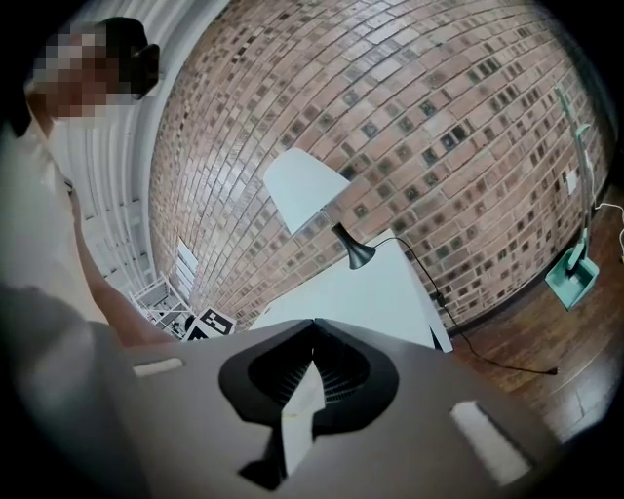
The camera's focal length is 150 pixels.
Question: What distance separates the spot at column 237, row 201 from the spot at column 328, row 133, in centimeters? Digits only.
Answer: 49.7

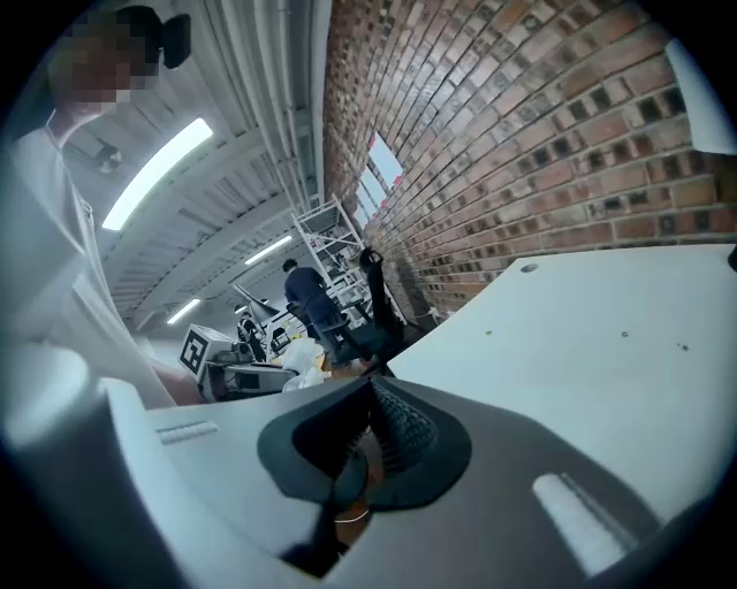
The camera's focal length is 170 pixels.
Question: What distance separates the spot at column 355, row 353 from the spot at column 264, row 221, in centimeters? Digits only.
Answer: 306.2

